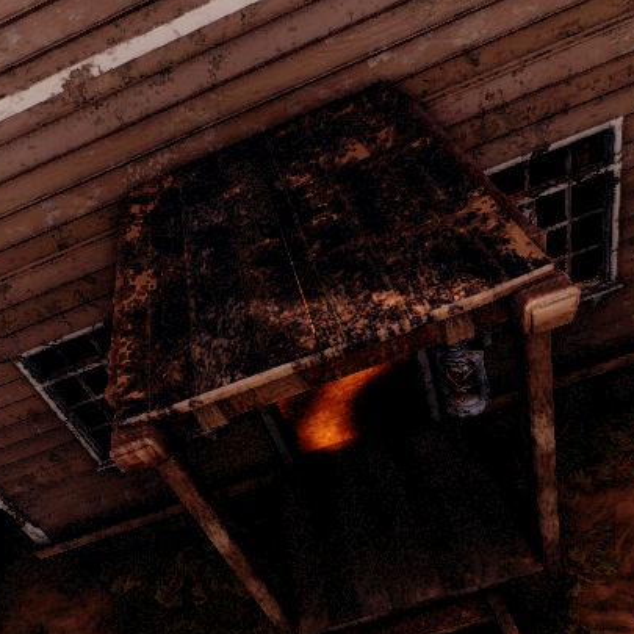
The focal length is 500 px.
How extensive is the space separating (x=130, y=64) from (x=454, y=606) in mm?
4650

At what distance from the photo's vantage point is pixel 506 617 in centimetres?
357

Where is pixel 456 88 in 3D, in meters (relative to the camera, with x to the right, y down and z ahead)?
(0.99, -1.62, 4.03)

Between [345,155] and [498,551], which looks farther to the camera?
[498,551]

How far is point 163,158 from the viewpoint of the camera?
3.87 m

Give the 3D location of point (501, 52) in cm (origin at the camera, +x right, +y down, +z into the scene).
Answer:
(128, -183, 398)

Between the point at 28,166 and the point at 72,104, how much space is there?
1.86ft

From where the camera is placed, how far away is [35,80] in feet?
11.5

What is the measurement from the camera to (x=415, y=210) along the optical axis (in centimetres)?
270

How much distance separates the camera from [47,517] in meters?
5.33

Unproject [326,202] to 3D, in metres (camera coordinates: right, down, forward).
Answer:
(0.04, -0.62, 2.99)

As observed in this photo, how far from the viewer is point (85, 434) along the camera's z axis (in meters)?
4.88

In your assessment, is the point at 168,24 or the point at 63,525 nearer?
the point at 168,24

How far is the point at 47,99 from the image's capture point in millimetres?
3578

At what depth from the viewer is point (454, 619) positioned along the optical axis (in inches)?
146

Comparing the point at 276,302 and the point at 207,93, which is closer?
the point at 276,302

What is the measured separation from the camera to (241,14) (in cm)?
358

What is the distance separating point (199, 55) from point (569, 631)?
535cm

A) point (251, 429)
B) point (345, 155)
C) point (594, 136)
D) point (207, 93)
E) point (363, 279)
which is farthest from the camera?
point (251, 429)

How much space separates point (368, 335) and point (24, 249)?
322cm

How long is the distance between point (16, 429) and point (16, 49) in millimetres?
3315

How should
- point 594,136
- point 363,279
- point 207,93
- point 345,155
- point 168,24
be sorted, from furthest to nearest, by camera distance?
point 594,136, point 207,93, point 168,24, point 345,155, point 363,279

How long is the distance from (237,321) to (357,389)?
3.99 metres
